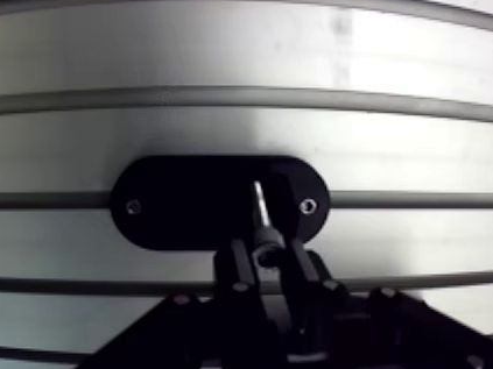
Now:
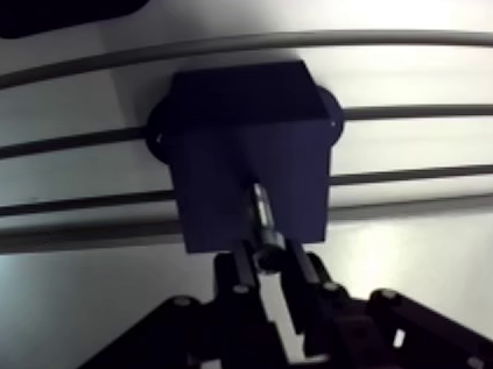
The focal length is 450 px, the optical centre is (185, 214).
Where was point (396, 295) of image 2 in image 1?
on the gripper
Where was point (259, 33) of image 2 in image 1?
[395, 275]
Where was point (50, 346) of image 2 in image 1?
out of view
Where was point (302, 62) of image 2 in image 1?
[424, 303]
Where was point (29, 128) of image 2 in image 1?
hidden
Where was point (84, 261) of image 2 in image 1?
out of view
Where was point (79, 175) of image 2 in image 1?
out of view
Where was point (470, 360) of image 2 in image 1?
on the gripper
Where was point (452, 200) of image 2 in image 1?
out of view
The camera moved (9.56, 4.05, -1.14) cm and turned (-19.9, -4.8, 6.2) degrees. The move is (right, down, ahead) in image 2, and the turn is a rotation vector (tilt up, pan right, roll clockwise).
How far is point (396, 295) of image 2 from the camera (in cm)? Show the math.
In image 1: it moves with the camera, so can't triangulate
Depth ≈ 12.7 cm
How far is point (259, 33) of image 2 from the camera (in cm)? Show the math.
In image 1: (395, 275)
Lens distortion: too large to triangulate
Depth ≈ 22.7 cm
